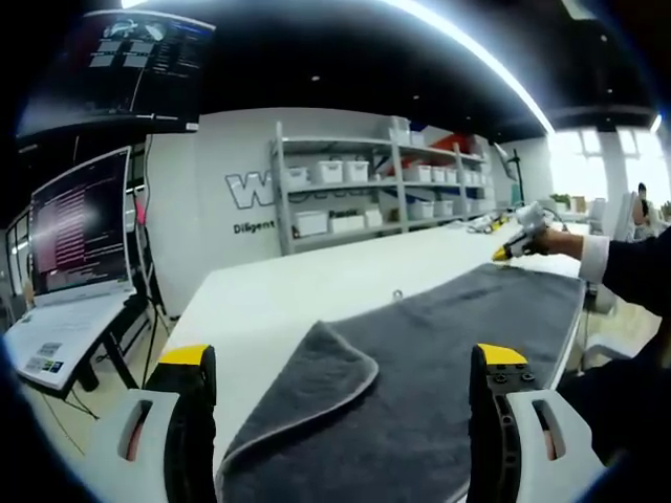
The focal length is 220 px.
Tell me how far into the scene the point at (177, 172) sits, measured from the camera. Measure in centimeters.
approximately 200.7 centimeters
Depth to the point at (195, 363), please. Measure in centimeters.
approximately 8.2 centimeters
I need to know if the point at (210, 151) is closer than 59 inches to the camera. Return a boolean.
false
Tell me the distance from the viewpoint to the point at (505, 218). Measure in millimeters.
approximately 1285 millimeters
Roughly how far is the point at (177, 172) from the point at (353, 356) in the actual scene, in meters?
approximately 2.818 meters
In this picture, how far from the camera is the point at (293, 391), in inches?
approximately 8.2 inches
